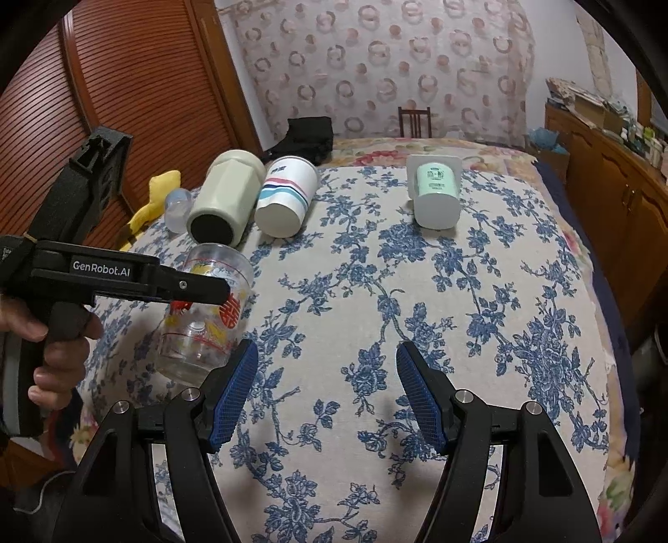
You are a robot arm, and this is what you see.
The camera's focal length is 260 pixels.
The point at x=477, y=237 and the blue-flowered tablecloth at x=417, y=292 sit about 9.6 cm from each other.
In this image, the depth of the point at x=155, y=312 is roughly 24.6 cm.
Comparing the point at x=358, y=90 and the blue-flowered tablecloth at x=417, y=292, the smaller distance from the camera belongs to the blue-flowered tablecloth at x=417, y=292.
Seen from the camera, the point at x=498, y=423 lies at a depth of 6.1 cm.
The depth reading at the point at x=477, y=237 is 22.0 cm.
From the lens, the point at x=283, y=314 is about 20.8 cm away.
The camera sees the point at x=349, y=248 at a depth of 24.8 cm.
